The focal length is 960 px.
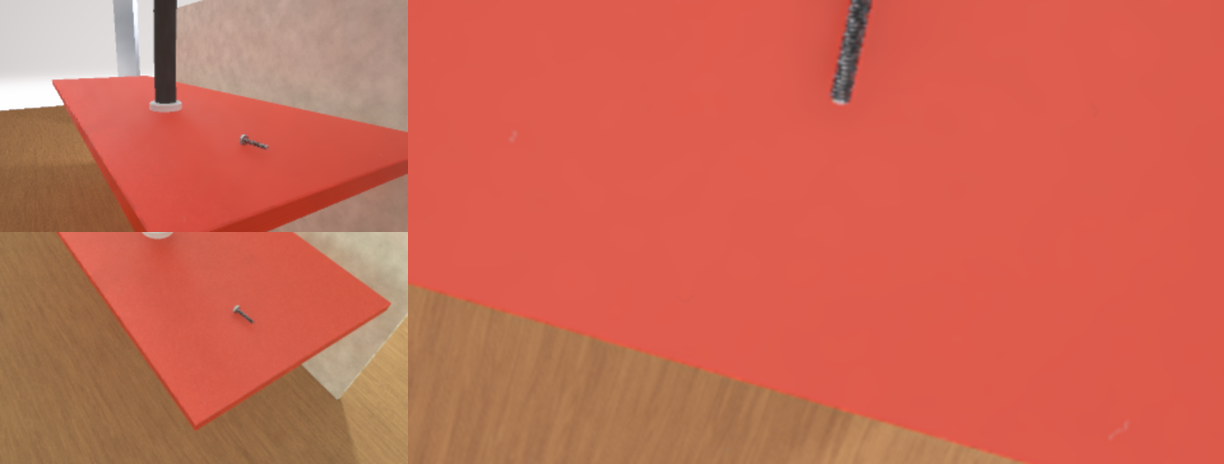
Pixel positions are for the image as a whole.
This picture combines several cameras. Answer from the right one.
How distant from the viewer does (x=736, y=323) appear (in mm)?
375

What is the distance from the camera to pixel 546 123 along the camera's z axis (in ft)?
1.123

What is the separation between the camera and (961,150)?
0.345m

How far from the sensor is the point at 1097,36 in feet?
1.076

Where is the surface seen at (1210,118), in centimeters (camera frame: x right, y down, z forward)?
(14.1, -4.1, 34.0)

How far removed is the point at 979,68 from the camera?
33.3 centimetres

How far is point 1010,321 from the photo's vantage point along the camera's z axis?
37.4 cm

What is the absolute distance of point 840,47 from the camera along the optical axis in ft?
1.051

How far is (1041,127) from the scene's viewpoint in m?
0.342
